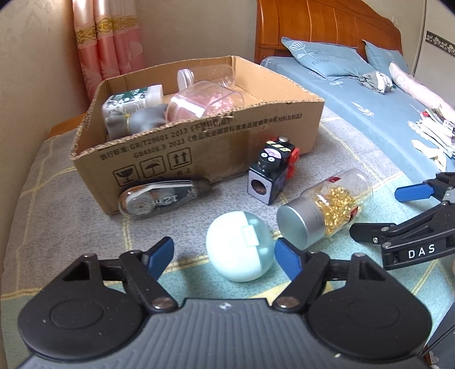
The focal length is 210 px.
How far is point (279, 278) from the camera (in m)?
0.15
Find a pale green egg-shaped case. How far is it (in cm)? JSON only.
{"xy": [237, 245], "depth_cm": 14.1}
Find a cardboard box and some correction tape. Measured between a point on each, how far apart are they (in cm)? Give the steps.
Cardboard box: pixel (199, 150), depth: about 17.9 cm
Correction tape: pixel (161, 199), depth: about 18.1 cm
Offset across the image: about 5.4 cm
Depth offset = 18.1 - 17.9 = 0.2 cm
Distance = sqrt(offset across the image^2 + depth offset^2) = sqrt(5.4^2 + 0.2^2) = 5.4 cm
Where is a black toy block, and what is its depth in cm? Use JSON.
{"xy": [272, 170], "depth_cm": 17.8}
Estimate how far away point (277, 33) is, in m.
0.99
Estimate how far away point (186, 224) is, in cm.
18.4
